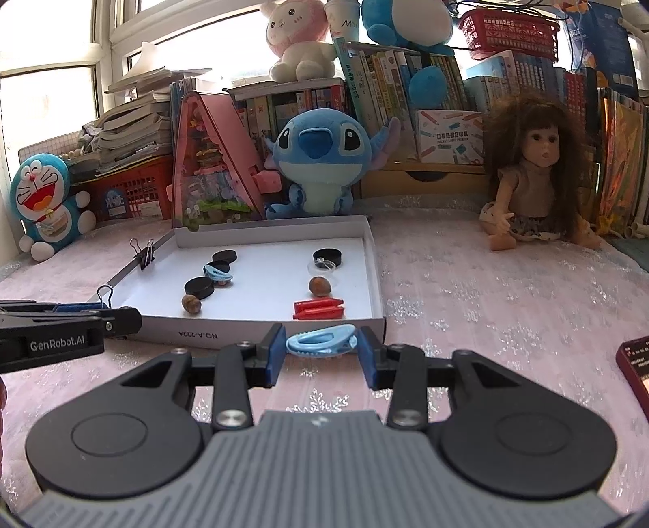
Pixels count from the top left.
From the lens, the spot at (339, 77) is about 0.466 m away.
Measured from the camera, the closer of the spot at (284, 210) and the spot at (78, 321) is the spot at (78, 321).
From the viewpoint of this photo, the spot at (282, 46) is 0.533 m away.
